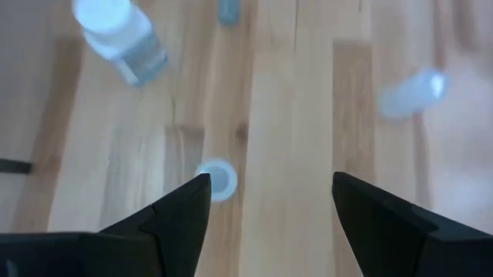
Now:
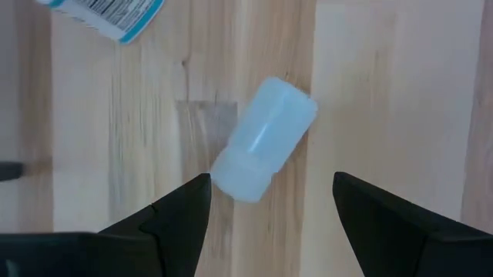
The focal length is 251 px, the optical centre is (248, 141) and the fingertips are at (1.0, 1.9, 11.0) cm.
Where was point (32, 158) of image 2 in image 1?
[43, 160]
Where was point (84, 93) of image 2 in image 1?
[98, 116]
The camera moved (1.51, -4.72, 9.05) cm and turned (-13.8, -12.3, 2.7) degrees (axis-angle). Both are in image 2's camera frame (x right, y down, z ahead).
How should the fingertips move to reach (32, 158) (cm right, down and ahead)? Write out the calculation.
In image 1: (43, 160)
Lens distortion: small
Corrected for the turn = (43, 160) rotated by (13.8, 12.3, -2.7) degrees = (119, 108)
Shift in x = 119 - 32 = 87 px
Pixels from centre = 119 - 248 = -129 px
Depth = (focal length * move right - pixels from centre * move ahead) / shift = (251 * 1.51 - (-129) * 9.05) / 87 = (379.01 - (-1167.45)) / 87 = 1546.46 / 87 = 17.8 cm
Right of the camera ≈ -15.6 cm
Down from the camera ≈ 1.2 cm
From the fingertips = (right, down, depth) - fingertips = (-15.6, 1.2, 17.8) - (1.0, 1.9, 11.0) = (-16.6, -0.7, 6.8) cm
Would the fingertips close on that exact spot? no
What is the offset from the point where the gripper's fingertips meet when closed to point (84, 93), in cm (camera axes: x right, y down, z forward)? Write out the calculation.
In image 1: (98, 116)
Lens distortion: small
Corrected for the turn = (98, 116) rotated by (13.8, 12.3, -2.7) degrees = (156, 63)
Shift in x = 156 - 84 = 72 px
Pixels from centre = 156 - 248 = -92 px
Depth = (focal length * move right - pixels from centre * move ahead) / shift = (251 * 1.51 - (-92) * 9.05) / 72 = (379.01 - (-832.6)) / 72 = 1211.61 / 72 = 16.8 cm
Right of the camera ≈ -11.2 cm
Down from the camera ≈ -3.3 cm
From the fingertips = (right, down, depth) - fingertips = (-11.2, -3.3, 16.8) - (1.0, 1.9, 11.0) = (-12.2, -5.2, 5.8) cm
Would the fingertips close on that exact spot? no
